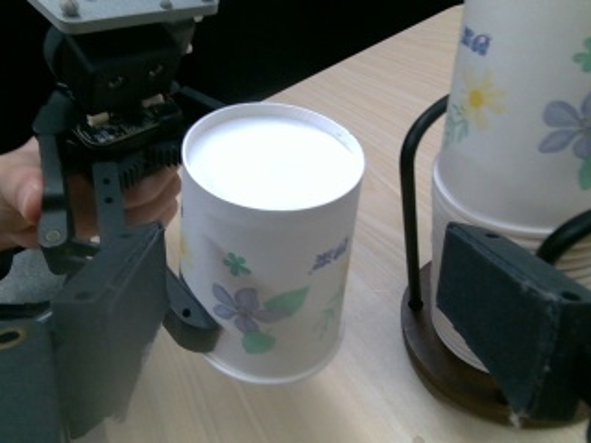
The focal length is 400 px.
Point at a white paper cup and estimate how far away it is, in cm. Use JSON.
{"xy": [274, 161], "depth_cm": 12.0}
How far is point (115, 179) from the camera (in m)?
0.163
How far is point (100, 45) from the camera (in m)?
0.152
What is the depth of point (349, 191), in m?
0.109
